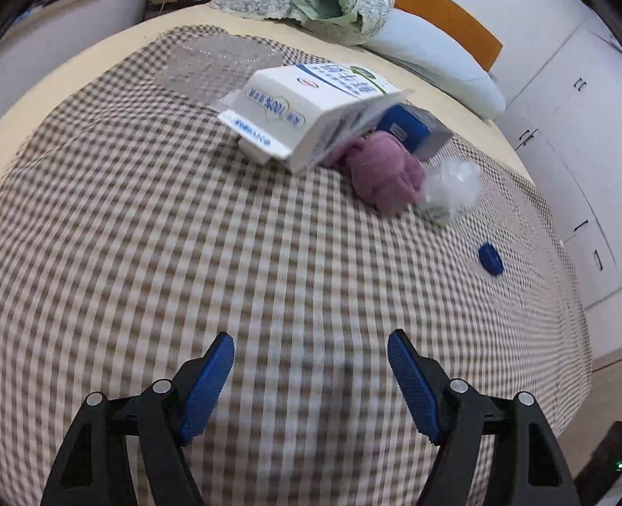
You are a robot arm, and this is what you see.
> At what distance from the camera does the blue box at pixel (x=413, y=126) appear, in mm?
roughly 281 mm
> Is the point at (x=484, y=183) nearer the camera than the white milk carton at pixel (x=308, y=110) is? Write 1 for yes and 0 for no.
0
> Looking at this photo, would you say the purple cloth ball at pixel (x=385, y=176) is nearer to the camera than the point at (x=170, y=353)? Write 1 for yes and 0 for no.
0
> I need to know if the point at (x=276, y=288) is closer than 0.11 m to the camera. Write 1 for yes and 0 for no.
0
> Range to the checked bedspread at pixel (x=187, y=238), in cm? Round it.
roughly 17 cm
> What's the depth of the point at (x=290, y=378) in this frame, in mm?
roughly 148 mm
